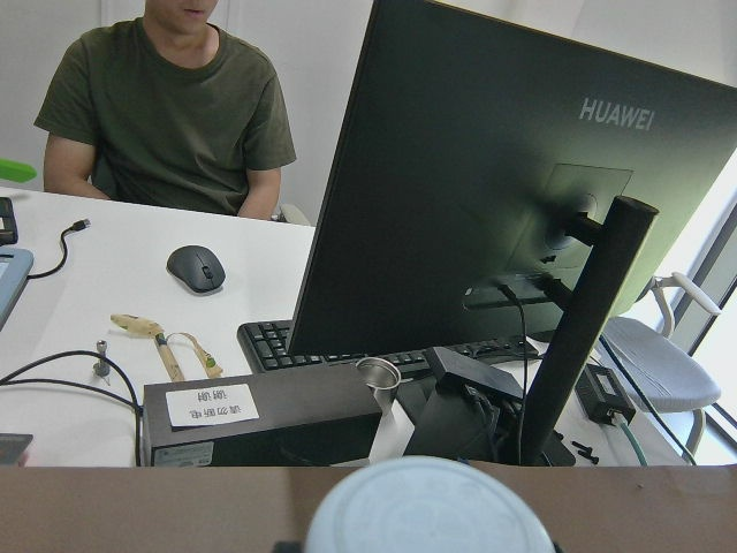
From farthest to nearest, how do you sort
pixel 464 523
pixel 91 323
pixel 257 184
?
pixel 257 184 > pixel 91 323 > pixel 464 523

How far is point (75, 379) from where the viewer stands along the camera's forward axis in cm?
58.9

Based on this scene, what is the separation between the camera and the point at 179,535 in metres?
0.35

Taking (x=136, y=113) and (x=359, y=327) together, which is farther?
(x=136, y=113)

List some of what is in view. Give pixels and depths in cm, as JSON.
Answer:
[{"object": "pale blue cup", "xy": [428, 506], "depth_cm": 14.6}]

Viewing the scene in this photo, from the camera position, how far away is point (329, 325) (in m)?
0.49

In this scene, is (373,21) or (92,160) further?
(92,160)

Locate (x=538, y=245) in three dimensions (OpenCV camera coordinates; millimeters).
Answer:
(172, -30, 545)

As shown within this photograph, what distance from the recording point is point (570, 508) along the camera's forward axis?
45.4 centimetres

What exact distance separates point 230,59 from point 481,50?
90.8 centimetres

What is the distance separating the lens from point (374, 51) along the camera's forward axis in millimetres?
359

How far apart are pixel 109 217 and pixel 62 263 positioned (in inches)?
6.87

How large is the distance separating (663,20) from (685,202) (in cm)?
125.9

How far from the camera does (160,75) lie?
111.3 cm

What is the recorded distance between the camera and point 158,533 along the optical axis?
0.35 meters

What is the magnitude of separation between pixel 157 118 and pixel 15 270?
556mm

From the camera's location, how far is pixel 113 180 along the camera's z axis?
1.22m

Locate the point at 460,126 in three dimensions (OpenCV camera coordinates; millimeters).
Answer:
(71, -117, 420)
